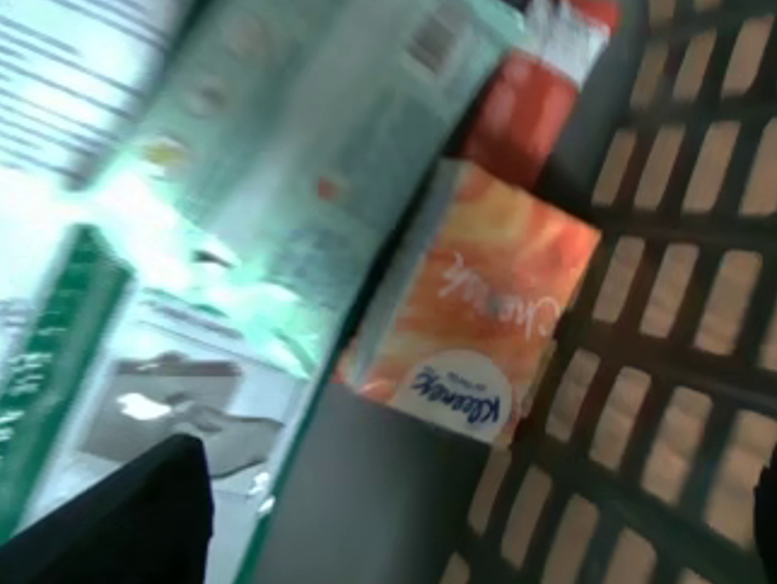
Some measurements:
* **the orange tissue pack forward distance from tips along the gripper's axis:** 11.7 centimetres
